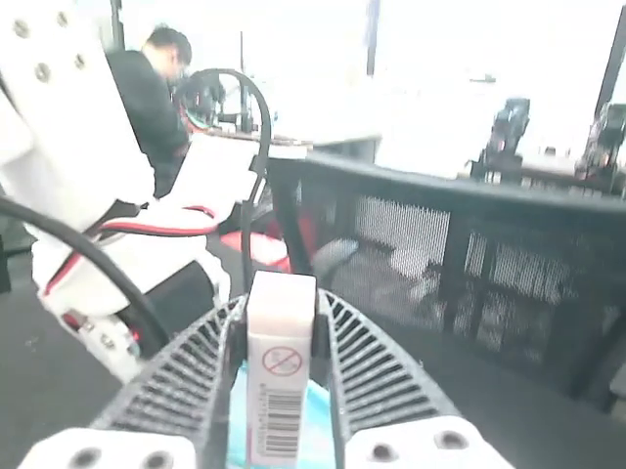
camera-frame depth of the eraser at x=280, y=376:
0.122 metres
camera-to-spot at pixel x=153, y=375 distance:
0.090 metres
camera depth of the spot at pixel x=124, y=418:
0.079 metres
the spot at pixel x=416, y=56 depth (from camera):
2.181 metres
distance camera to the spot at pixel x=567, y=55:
1.720 metres
